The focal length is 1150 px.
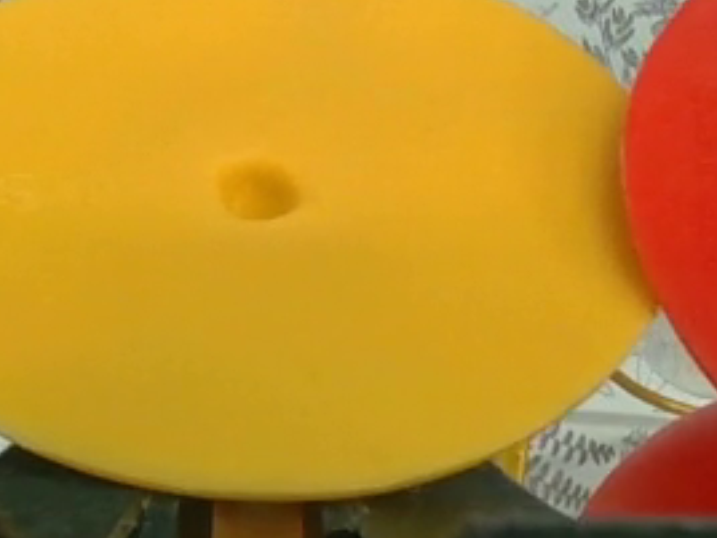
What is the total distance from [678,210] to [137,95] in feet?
0.171

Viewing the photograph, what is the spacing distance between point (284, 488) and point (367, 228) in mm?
27

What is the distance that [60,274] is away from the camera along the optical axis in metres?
0.097

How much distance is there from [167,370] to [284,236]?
0.057 feet

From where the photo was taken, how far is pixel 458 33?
12.1 centimetres

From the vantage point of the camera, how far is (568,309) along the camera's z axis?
97 mm

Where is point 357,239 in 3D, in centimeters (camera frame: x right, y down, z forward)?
(0.0, -0.3, 10.2)

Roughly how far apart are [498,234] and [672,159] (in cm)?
1.7

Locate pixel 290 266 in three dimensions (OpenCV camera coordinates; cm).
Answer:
(-0.6, 0.0, 9.9)

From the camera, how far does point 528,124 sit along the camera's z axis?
11.2 centimetres

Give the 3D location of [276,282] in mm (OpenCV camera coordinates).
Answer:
(-7, 1, 98)

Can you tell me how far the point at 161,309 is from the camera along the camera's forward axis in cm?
9.5

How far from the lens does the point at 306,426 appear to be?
0.089m

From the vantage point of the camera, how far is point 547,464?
0.447 meters

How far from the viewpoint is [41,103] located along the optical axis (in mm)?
110

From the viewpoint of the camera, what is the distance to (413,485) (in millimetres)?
85
